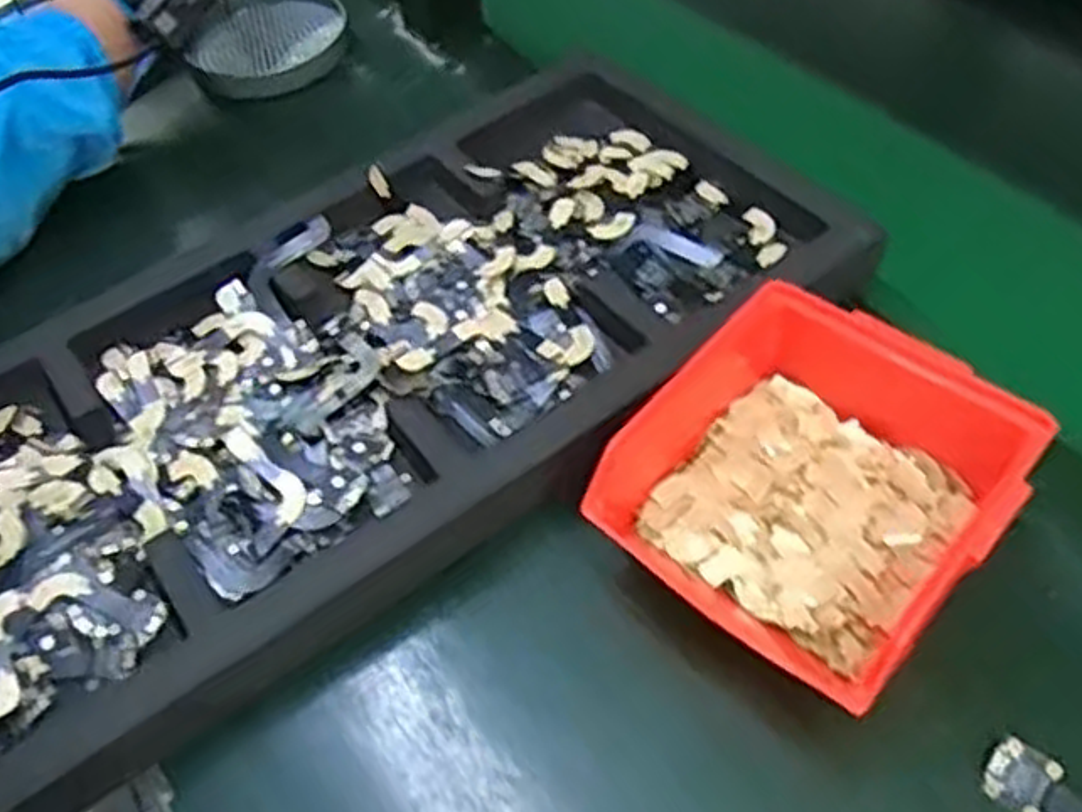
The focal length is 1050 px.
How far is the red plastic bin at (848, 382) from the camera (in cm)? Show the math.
Edge pixels: (677, 372), (965, 579)
Real size ≈ 13.9 cm
Size in pixels = √((965 - 677)² + (579 - 372)²) = 355 px
Distance from the camera = focal length × real size / size in pixels = 1050 × 13.9 / 355 = 41.1 cm
